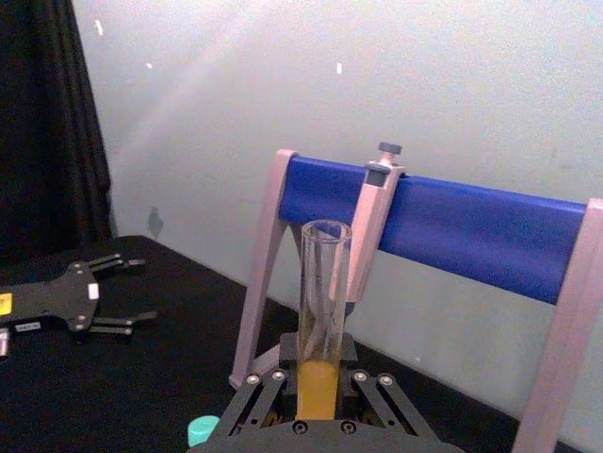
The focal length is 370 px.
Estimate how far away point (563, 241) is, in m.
0.238
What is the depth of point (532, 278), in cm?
24.9
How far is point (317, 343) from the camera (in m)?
0.130
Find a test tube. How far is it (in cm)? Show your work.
Location: (321, 349)
Endpoints: (299, 319), (343, 320)
Apparent span = √((343 - 299)² + (320 - 319)²) = 44 px
Physical span ≈ 1.5 cm
Depth = focal length × physical span / apparent span = 370 × 1.5 / 44 = 12.6 cm
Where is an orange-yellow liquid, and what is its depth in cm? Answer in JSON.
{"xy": [317, 377], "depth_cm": 13.5}
